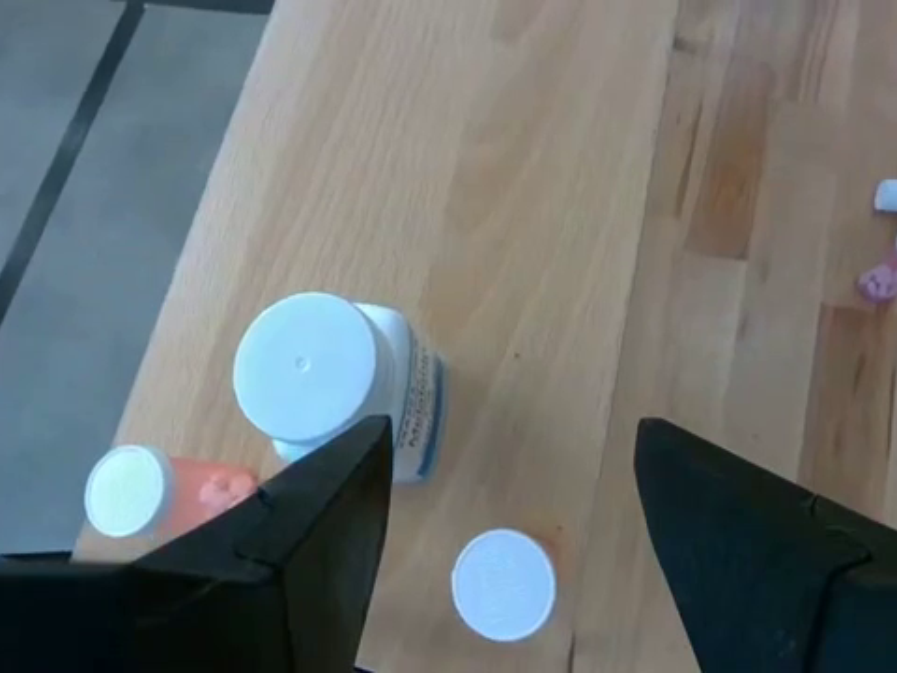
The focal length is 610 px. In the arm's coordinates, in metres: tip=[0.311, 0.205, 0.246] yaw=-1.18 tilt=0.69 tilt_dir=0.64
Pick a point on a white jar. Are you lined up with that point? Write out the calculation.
White jar: at (337, 365)
Spot straight below the gripper: (564, 493)
Offset right in the image ~ -0.050 m
Offset up in the image ~ 0.025 m
Image right, in the arm's axes = (cos(yaw), sin(yaw)) = (cos(-1.18), sin(-1.18)) = (0.381, -0.925)
Image up, in the arm's axes = (-sin(yaw), cos(yaw)) = (0.925, 0.381)
Move = offset right * image right + offset up * image up = -0.050 * (0.381, -0.925) + 0.025 * (0.925, 0.381) = (0.004, 0.056) m
Target = tip + move = (0.311, 0.205) + (0.004, 0.056) = (0.315, 0.261) m
Distance to move = sqrt(0.004**2 + 0.056**2) = 0.056 m
Lined up (within 0.02 m)? 0.056 >= 0.02, so no
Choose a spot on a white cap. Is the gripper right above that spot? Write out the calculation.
White cap: at (501, 576)
Spot straight below the gripper: (564, 493)
Offset right in the image ~ -0.013 m
Offset up in the image ~ -0.025 m
Image right, in the arm's axes = (cos(yaw), sin(yaw)) = (cos(-1.18), sin(-1.18)) = (0.381, -0.925)
Image up, in the arm's axes = (-sin(yaw), cos(yaw)) = (0.925, 0.381)
Move = offset right * image right + offset up * image up = -0.013 * (0.381, -0.925) + (-0.025) * (0.925, 0.381) = (-0.028, 0.002) m
Target = tip + move = (0.311, 0.205) + (-0.028, 0.002) = (0.283, 0.207) m
Distance to move = sqrt((-0.028)**2 + 0.002**2) = 0.028 m
Lined up (within 0.02 m)? 0.028 >= 0.02, so no
